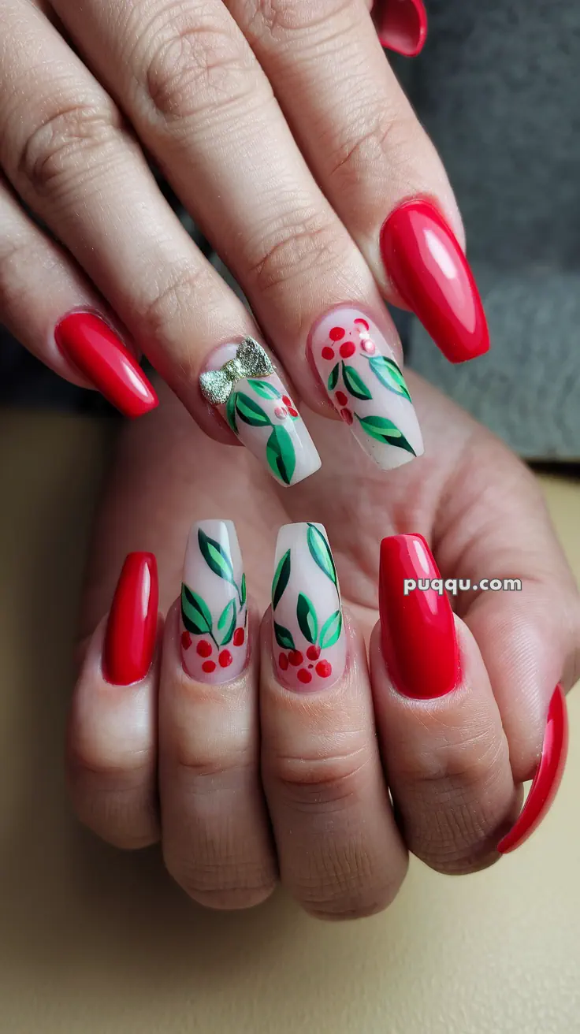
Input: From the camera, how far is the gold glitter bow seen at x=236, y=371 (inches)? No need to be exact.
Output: 7 in
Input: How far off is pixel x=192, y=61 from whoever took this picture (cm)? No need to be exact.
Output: 17 cm
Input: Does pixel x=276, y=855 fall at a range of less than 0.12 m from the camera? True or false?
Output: false
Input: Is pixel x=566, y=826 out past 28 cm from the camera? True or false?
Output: false
